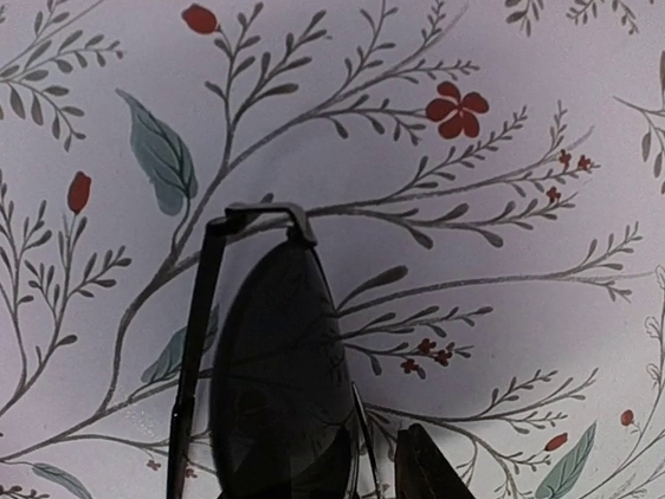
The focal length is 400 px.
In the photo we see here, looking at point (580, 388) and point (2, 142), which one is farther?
point (580, 388)

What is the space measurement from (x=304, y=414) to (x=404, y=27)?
0.088m

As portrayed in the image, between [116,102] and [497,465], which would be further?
[497,465]

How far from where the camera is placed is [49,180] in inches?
3.27

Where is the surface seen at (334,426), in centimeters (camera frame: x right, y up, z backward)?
(0.0, -3.9, -8.2)

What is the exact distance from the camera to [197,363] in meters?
0.092

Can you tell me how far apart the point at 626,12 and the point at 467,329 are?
0.351ft

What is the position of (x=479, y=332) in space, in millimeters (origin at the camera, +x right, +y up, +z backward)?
(37, -21, -95)

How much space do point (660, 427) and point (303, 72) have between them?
17.2 cm

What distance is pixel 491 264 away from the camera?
0.093 m

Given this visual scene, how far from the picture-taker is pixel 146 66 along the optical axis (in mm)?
81

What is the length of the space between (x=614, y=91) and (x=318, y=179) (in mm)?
87

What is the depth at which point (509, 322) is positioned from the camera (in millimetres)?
95

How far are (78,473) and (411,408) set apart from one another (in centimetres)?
10.4

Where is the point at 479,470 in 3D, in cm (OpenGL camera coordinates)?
(4.4, -6.6, -10.3)

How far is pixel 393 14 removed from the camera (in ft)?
0.270

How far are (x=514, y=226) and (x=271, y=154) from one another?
6.0 centimetres

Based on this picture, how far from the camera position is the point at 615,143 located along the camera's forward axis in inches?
3.54

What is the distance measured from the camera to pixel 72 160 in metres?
0.083

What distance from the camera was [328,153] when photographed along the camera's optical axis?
0.087m
